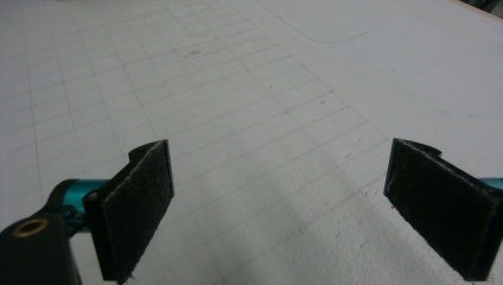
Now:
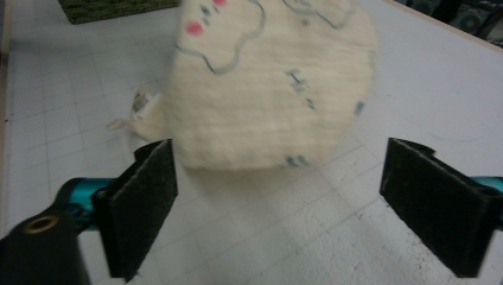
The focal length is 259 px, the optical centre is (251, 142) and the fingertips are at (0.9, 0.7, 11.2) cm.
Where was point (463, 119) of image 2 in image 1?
[470, 93]
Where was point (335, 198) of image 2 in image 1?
[339, 176]
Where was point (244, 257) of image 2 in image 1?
[246, 236]
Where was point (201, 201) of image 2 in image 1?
[199, 180]
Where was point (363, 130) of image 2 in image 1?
[368, 106]
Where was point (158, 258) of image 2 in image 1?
[156, 239]
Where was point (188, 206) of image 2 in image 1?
[186, 185]
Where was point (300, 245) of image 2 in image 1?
[304, 223]
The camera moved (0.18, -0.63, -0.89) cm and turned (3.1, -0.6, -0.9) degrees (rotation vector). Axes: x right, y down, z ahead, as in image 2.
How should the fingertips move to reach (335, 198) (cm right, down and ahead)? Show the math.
Same point in image 1: (339, 176)
Lens distortion: small
Corrected for the turn = (339, 176) rotated by (-3.1, 0.6, 0.9) degrees = (342, 192)
Shift in x = 342 - 335 = 7 px, too small to triangulate
Depth ≈ 17.2 cm
Right of the camera = (x - centre x) * depth / focal length = (335 - 251) * 17.2 / 259 = 5.6 cm
Down from the camera = (y - centre y) * depth / focal length = (198 - 142) * 17.2 / 259 = 3.7 cm
Offset = (right, down, depth) - fingertips = (5.6, 3.7, 17.2) - (0.9, 0.7, 11.2) = (4.7, 3.0, 6.0) cm
Is that point where the fingertips would close? no
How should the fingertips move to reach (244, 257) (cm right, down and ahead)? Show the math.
Same point in image 1: (246, 236)
Lens distortion: small
Corrected for the turn = (246, 236) rotated by (-3.1, 0.6, 0.9) degrees = (247, 252)
Shift in y = 252 - 257 = -5 px, too small to triangulate
Depth ≈ 14.5 cm
Right of the camera = (x - centre x) * depth / focal length = (244 - 251) * 14.5 / 259 = -0.4 cm
Down from the camera = (y - centre y) * depth / focal length = (257 - 142) * 14.5 / 259 = 6.4 cm
Offset = (right, down, depth) - fingertips = (-0.4, 6.4, 14.5) - (0.9, 0.7, 11.2) = (-1.3, 5.7, 3.3) cm
Is that point where the fingertips would close? no
